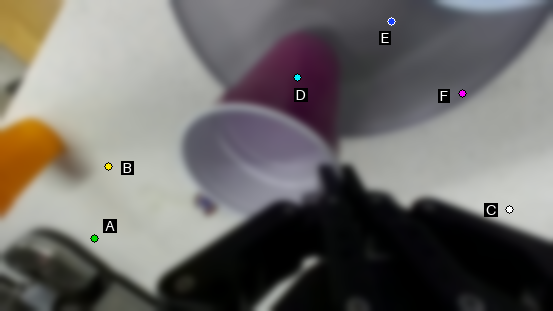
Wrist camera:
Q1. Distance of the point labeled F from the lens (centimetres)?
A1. 24.6

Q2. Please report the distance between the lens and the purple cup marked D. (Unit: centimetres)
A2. 17.3

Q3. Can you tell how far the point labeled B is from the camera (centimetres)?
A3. 42.6

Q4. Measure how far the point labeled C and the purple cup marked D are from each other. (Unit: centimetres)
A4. 28.6

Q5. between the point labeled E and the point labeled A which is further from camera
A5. point labeled A

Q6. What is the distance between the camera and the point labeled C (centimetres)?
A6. 32.1

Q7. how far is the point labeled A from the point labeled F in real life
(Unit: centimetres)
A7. 61.0

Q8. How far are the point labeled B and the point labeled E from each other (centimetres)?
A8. 38.6

